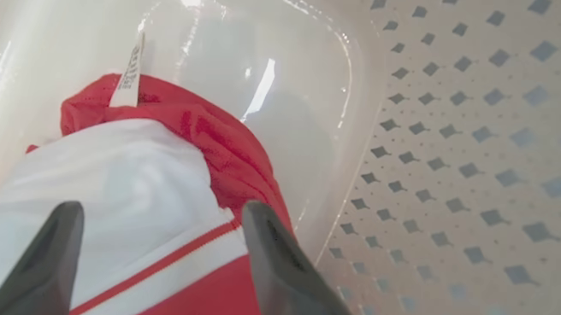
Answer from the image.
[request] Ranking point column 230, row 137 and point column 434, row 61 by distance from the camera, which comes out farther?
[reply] Point column 230, row 137.
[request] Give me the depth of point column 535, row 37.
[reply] Around 0.124 m.
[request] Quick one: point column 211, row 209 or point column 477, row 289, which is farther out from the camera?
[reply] Point column 211, row 209.
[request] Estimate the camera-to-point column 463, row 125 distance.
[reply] Around 0.141 m.
